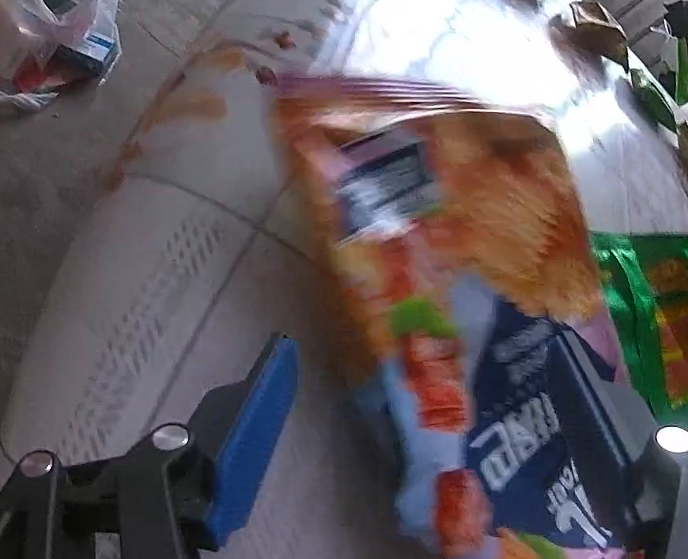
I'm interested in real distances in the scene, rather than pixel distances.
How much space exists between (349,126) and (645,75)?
43.9 cm

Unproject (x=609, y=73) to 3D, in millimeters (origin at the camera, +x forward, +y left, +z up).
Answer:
(413, -268, 209)

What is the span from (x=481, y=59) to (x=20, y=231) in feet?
1.998

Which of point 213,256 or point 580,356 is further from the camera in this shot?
point 213,256

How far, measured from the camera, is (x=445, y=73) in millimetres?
247

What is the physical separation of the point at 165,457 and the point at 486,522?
107 millimetres

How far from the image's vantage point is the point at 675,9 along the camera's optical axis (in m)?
1.204

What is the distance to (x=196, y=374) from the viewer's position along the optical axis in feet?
0.417

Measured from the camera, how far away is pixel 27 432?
0.355 feet

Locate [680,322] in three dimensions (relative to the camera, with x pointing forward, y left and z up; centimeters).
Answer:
(25.8, -21.3, -3.3)

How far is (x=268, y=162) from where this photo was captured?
16.5cm

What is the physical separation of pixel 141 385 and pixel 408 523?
8.1 centimetres

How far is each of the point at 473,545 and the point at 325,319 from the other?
8.5 centimetres

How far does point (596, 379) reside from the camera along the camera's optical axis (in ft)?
0.293

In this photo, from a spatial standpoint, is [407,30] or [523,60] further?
[523,60]

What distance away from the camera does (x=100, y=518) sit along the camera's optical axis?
7.3 cm

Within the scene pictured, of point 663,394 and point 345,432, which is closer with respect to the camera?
point 345,432

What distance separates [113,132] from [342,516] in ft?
2.340

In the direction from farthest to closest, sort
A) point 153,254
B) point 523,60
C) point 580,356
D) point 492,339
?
1. point 523,60
2. point 492,339
3. point 153,254
4. point 580,356

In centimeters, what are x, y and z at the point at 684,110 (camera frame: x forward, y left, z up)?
(97.2, -86.5, 42.2)

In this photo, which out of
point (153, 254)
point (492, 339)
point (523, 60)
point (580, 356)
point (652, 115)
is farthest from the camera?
point (652, 115)

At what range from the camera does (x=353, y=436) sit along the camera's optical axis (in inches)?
5.61

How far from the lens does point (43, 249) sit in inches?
22.52
